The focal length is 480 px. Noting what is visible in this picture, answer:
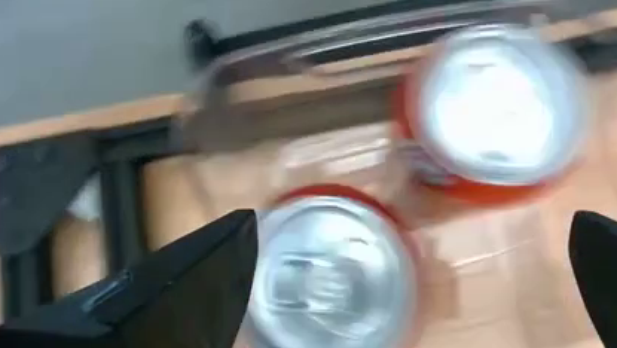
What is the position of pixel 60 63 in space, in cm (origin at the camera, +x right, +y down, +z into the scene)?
(-54.1, -24.4, 109.4)

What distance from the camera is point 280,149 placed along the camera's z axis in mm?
284

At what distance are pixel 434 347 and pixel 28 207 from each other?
0.750ft

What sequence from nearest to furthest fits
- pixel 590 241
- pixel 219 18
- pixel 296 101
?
1. pixel 590 241
2. pixel 296 101
3. pixel 219 18

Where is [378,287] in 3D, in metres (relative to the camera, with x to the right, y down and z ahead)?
(0.021, 0.034, 0.146)

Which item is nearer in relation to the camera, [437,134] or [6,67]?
[437,134]

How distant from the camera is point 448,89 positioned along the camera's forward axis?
15.5 cm

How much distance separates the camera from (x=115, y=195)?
0.270 m

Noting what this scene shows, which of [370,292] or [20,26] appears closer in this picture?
[370,292]

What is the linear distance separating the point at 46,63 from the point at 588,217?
1211 mm

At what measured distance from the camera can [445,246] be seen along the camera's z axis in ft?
0.876

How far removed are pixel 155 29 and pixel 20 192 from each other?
888 millimetres

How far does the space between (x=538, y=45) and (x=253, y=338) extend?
0.136 meters

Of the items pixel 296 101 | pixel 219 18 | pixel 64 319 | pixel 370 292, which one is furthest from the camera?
pixel 219 18

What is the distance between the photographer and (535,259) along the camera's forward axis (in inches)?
10.27

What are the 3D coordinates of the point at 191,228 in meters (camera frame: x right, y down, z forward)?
(-0.066, 0.031, 0.283)

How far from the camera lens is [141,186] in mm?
284

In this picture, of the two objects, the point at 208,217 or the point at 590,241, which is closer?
the point at 590,241

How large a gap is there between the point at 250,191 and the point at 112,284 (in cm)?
20.8

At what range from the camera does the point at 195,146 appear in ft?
0.905

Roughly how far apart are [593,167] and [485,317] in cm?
10.7

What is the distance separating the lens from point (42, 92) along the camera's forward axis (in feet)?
3.574

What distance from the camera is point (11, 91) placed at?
1.100 m
